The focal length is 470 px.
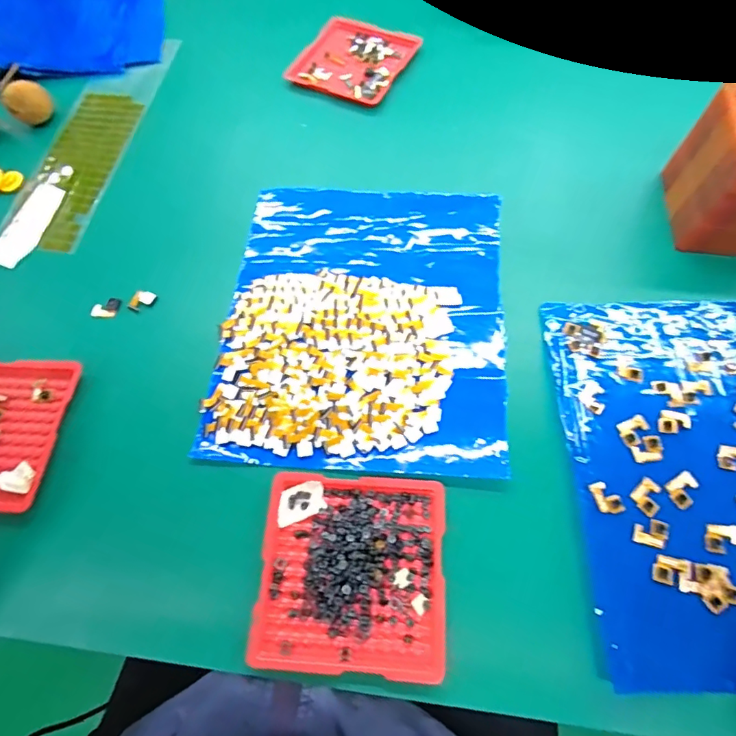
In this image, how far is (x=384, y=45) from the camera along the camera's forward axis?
0.468m

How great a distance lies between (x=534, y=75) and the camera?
45.0 cm

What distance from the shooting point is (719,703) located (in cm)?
23.4

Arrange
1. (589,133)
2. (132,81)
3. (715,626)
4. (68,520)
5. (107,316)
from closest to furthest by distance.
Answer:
(715,626), (68,520), (107,316), (589,133), (132,81)

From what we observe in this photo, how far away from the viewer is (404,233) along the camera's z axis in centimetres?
36.8

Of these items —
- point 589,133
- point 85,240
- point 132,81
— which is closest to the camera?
point 85,240

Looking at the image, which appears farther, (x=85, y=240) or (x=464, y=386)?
(x=85, y=240)

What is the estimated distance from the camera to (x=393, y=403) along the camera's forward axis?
1.004 ft

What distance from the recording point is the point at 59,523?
11.08 inches

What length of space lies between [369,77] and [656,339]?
34.2 cm

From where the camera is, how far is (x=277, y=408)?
307mm

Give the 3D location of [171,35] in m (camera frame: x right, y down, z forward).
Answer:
(-0.205, -0.346, 0.496)

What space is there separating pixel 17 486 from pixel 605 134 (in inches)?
20.60

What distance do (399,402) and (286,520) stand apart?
0.100 meters

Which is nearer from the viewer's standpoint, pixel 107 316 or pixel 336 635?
pixel 336 635

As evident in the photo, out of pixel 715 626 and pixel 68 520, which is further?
pixel 68 520

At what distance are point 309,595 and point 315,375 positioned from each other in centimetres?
13.3

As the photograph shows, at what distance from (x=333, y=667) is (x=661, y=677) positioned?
0.542 feet

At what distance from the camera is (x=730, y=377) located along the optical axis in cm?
30.7

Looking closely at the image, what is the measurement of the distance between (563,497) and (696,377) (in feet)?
0.408

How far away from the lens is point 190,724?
1.011 ft

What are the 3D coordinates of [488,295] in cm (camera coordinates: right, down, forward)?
(8.6, -5.2, 34.1)

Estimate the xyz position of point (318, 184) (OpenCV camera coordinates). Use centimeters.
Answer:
(-4.2, -15.6, 40.4)
